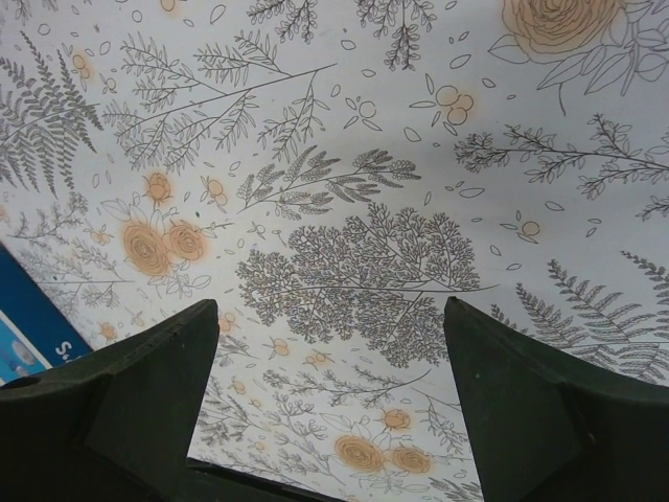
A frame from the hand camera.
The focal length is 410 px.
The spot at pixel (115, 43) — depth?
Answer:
0.227 metres.
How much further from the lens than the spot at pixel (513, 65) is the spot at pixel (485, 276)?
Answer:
0.046 metres.
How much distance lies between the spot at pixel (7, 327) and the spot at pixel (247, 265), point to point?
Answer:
0.254 metres.
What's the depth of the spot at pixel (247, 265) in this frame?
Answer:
0.266 metres.
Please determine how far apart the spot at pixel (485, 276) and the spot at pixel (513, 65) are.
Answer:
0.099 metres.
